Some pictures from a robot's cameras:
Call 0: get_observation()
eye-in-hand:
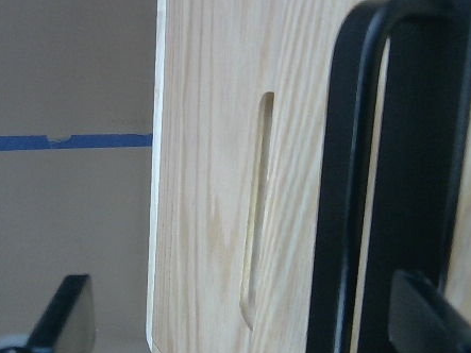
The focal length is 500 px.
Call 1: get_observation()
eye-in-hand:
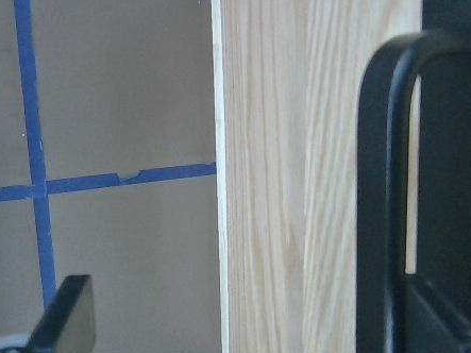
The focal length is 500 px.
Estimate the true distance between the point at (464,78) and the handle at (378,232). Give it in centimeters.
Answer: 5.4
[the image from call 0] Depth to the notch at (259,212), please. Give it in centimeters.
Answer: 25.2
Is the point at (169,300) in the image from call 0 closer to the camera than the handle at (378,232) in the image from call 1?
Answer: No
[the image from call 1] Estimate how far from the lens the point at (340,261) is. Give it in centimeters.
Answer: 23.7
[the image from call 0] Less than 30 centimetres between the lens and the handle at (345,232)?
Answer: Yes
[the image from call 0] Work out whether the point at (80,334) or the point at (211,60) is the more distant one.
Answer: point at (211,60)
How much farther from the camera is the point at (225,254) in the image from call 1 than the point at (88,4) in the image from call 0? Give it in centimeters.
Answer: 6.5
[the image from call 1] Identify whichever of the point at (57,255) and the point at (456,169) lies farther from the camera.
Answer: point at (57,255)
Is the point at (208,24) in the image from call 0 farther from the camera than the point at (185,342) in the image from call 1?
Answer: No
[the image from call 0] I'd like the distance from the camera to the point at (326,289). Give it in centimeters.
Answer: 14.9
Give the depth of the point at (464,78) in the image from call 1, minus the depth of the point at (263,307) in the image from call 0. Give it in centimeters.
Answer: -10.1
